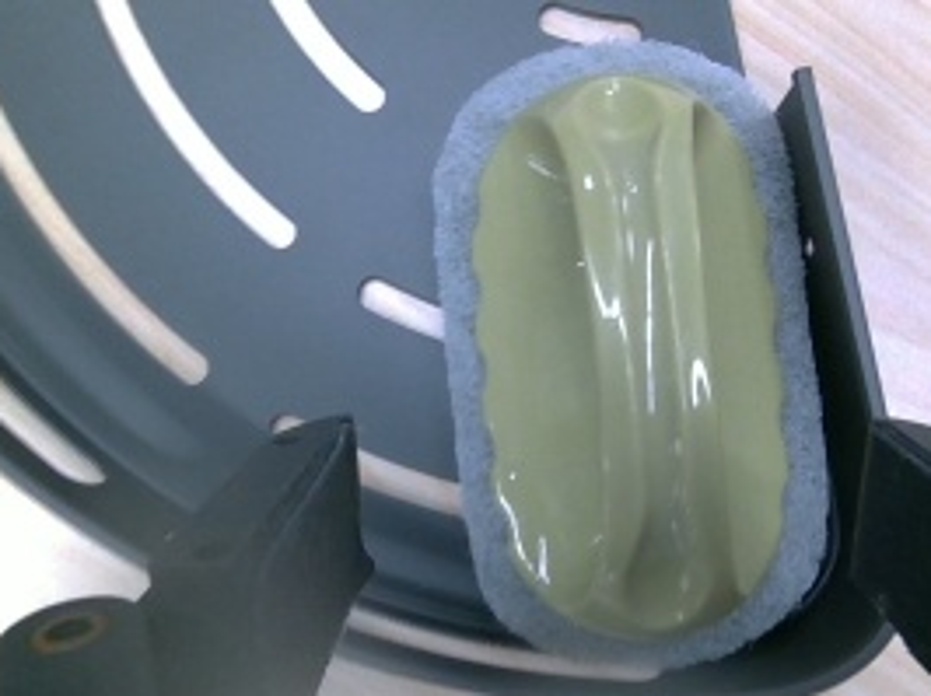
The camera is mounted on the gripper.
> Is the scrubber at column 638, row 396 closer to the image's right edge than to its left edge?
yes
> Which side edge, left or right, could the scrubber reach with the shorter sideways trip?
right
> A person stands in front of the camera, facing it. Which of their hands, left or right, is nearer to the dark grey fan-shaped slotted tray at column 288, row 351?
right
